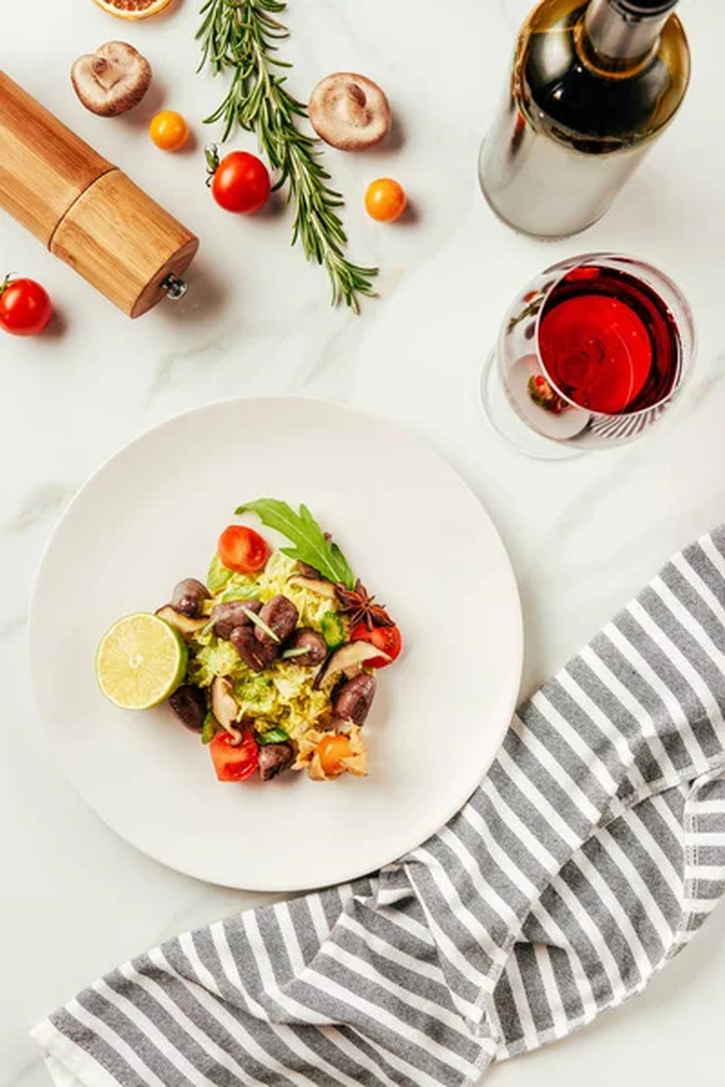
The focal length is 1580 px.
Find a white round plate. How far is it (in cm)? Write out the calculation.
Location: (394, 562)
Opposite edges: (216, 406), (350, 877)
Apparent size = sqrt((350 - 216)**2 + (877 - 406)**2) = 490 px
Physical size ~ 26.4 cm
Distance from the camera = focal length * physical size / apparent size = 1580 * 26.4 / 490 = 85.1 cm
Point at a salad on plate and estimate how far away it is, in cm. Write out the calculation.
Location: (263, 651)
Opposite edges: (96, 673), (401, 640)
Apparent size = sqrt((401 - 96)**2 + (673 - 640)**2) = 307 px
Physical size ~ 16.1 cm
Distance from the camera = focal length * physical size / apparent size = 1580 * 16.1 / 307 = 82.9 cm
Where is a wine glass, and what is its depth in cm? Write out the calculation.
Location: (588, 357)
Opposite edges: (499, 433), (673, 283)
Apparent size = sqrt((673 - 499)**2 + (433 - 283)**2) = 230 px
Physical size ~ 11.6 cm
Distance from the camera = focal length * physical size / apparent size = 1580 * 11.6 / 230 = 79.7 cm
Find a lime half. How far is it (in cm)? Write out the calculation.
Location: (140, 662)
Opposite edges: (120, 705), (160, 620)
Apparent size = sqrt((160 - 120)**2 + (705 - 620)**2) = 94 px
Physical size ~ 4.9 cm
Distance from the camera = focal length * physical size / apparent size = 1580 * 4.9 / 94 = 82.4 cm
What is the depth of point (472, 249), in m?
0.88
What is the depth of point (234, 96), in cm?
86.0
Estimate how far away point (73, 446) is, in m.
0.87
